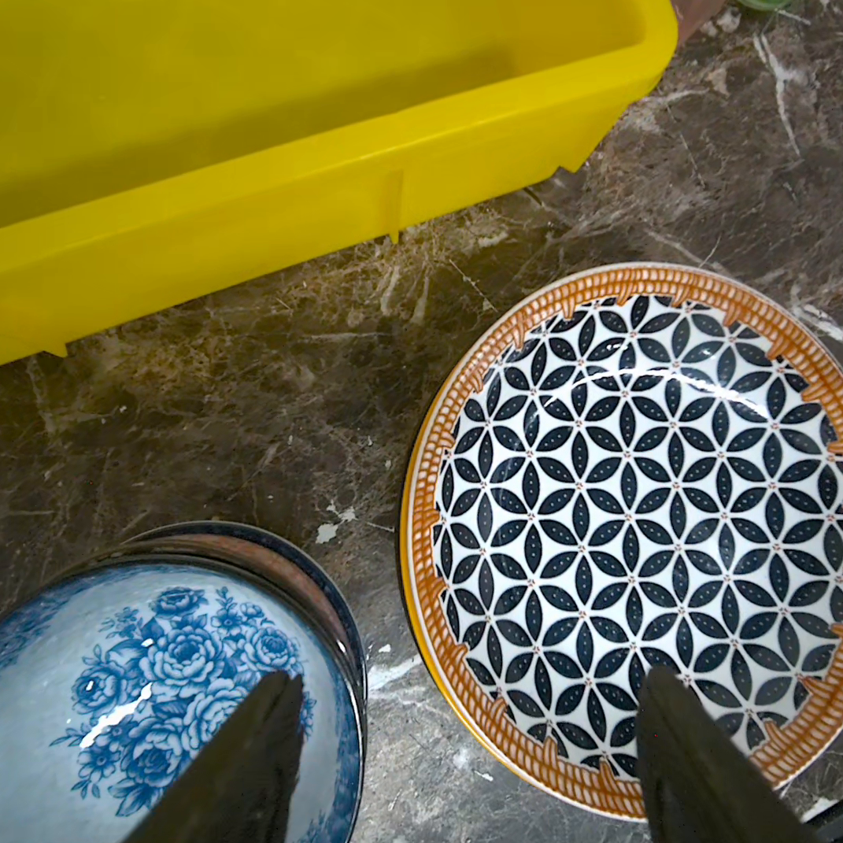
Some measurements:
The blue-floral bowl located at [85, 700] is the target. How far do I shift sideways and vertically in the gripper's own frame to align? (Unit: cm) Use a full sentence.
To center the blue-floral bowl located at [85, 700] on the tool axis, the gripper moves 12.7 centimeters left and 7.7 centimeters down.
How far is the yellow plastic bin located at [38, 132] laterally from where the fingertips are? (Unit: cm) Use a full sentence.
The left/right displacement of the yellow plastic bin located at [38, 132] relative to the tool tip is 18.6 centimeters left.
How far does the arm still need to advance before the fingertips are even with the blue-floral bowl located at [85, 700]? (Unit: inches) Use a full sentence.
Along where the gripper points, the separation between its tips and the blue-floral bowl located at [85, 700] is 2.3 inches.
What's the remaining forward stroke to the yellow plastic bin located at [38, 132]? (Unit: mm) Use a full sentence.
The approach-axis offset between the TCP and the yellow plastic bin located at [38, 132] is 202 millimeters.
